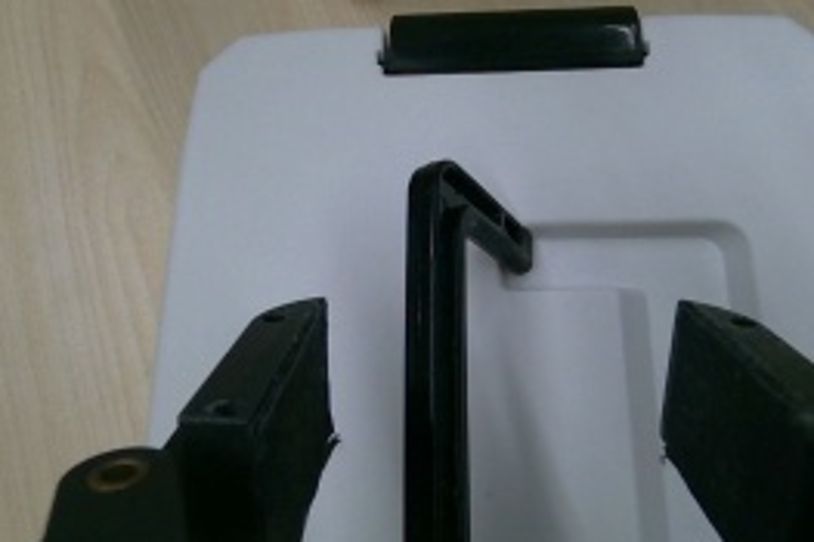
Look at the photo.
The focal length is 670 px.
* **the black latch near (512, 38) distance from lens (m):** 0.178
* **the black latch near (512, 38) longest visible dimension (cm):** 6.8
